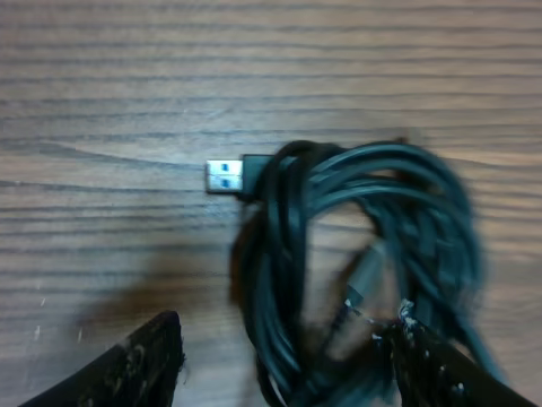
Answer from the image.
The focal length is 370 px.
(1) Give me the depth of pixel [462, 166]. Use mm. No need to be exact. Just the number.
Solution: 171
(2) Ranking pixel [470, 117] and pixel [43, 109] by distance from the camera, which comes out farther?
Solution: pixel [470, 117]
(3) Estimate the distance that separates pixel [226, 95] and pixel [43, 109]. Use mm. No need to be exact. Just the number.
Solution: 66
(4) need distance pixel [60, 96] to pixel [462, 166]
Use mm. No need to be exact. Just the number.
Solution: 173
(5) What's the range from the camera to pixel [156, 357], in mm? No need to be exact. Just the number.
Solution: 79
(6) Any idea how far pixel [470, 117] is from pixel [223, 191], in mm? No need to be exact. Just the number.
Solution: 127
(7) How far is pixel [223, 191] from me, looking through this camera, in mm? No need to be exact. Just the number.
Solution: 144
